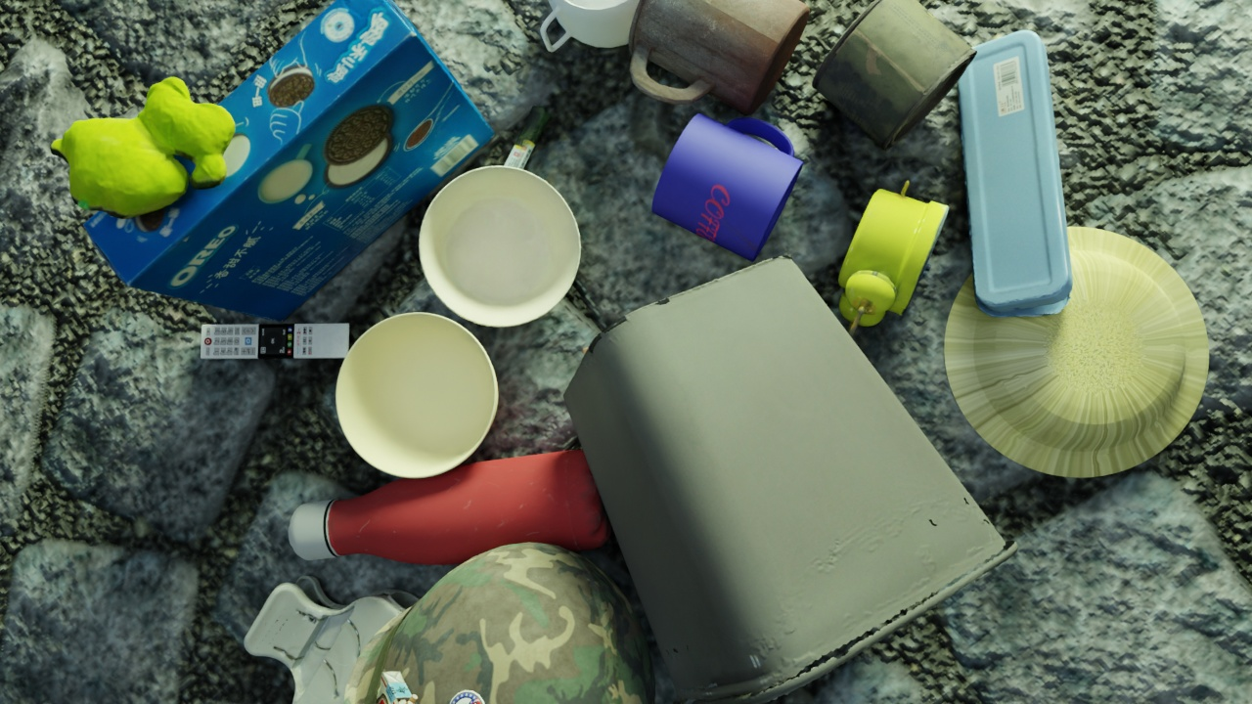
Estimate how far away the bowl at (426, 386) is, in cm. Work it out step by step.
Opposite edges: (416, 312), (416, 478)
True size parallel to the image plane ≈ 12.5 cm
Apparent size = 478 - 312 = 166 px
Focal length ≈ 900 px
Distance from the camera = focal length * true size / apparent size = 900 * 12.5 / 166 = 67.8 cm
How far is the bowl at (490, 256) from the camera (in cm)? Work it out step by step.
Opposite edges: (419, 246), (581, 246)
True size parallel to the image plane ≈ 12.2 cm
Apparent size = 581 - 419 = 162 px
Distance from the camera = focal length * true size / apparent size = 900 * 12.2 / 162 = 67.8 cm
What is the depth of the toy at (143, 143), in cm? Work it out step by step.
Opposite edges: (69, 186), (231, 114)
True size parallel to the image plane ≈ 10.3 cm
Apparent size = sqrt((231 - 69)^2 + (186 - 114)^2) = 177 px
Distance from the camera = focal length * true size / apparent size = 900 * 10.3 / 177 = 52.4 cm
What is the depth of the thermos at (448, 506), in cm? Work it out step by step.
Opposite edges: (289, 533), (600, 498)
True size parallel to the image plane ≈ 23.3 cm
Apparent size = sqrt((600 - 289)^2 + (533 - 498)^2) = 313 px
Distance from the camera = focal length * true size / apparent size = 900 * 23.3 / 313 = 67.0 cm
